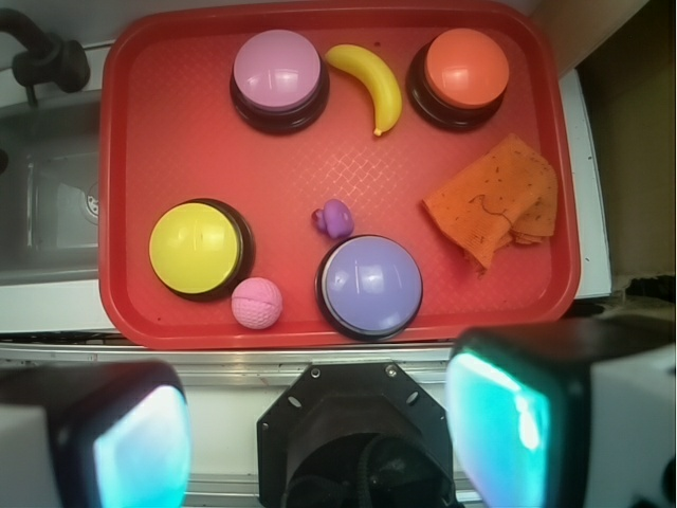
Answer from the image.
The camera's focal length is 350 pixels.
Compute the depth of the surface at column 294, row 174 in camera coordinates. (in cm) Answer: 31.3
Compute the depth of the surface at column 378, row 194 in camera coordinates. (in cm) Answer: 31.1
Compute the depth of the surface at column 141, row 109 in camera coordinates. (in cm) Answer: 31.7
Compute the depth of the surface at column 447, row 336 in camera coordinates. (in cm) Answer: 28.9
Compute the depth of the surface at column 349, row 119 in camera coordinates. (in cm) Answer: 31.7
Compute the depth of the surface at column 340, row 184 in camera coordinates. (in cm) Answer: 31.2
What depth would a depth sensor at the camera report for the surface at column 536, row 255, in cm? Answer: 30.7
